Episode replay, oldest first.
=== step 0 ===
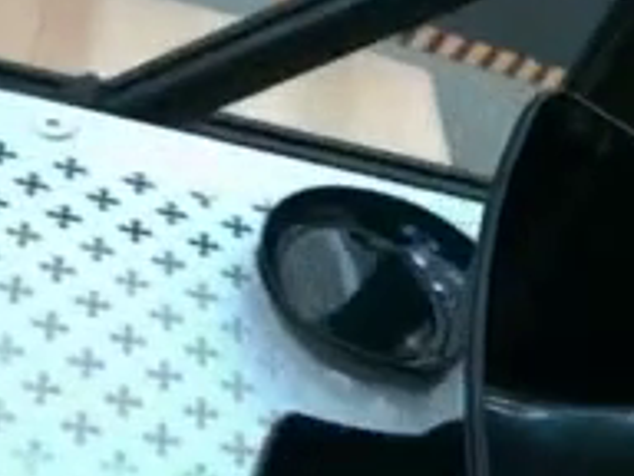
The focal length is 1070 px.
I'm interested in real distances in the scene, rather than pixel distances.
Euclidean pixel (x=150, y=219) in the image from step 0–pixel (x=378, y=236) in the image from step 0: 5.3 cm
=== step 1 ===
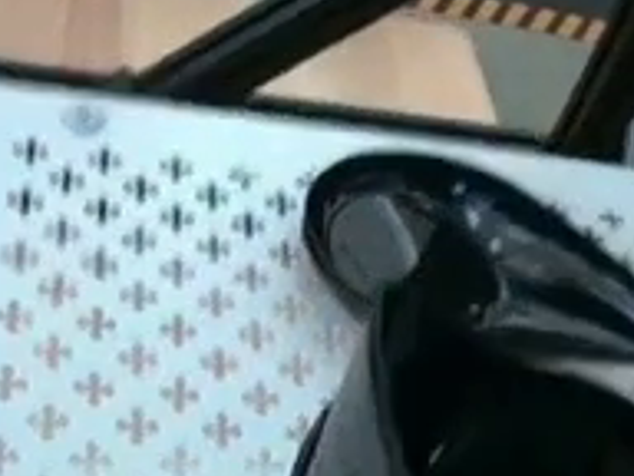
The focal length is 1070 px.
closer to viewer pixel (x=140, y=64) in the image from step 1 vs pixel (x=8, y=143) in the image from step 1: pixel (x=8, y=143) in the image from step 1
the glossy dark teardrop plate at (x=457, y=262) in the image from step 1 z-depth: 22.1 cm
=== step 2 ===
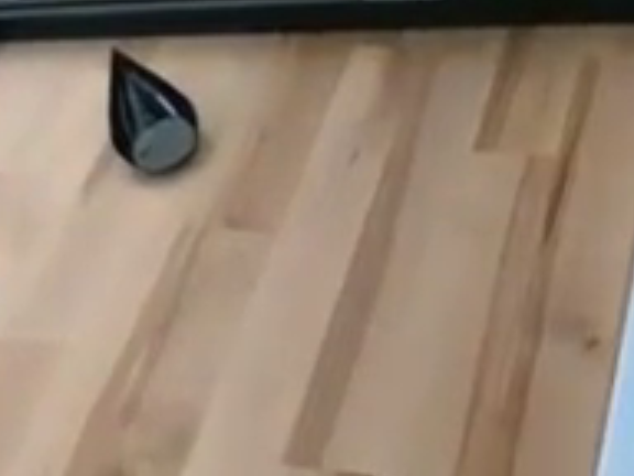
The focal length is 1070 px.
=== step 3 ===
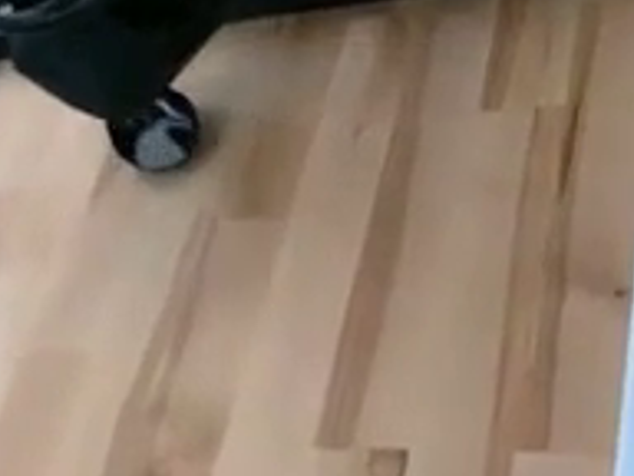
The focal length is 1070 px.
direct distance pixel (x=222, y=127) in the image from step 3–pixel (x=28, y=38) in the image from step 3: 12.7 cm
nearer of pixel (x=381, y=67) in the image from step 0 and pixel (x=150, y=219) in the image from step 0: pixel (x=150, y=219) in the image from step 0
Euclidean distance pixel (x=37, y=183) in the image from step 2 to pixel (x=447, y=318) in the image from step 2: 27.1 cm
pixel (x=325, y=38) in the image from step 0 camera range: 39.7 cm
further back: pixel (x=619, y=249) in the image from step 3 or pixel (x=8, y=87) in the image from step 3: pixel (x=8, y=87) in the image from step 3
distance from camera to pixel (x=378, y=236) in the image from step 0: 25.4 cm
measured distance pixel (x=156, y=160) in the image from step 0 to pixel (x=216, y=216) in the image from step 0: 2.1 cm
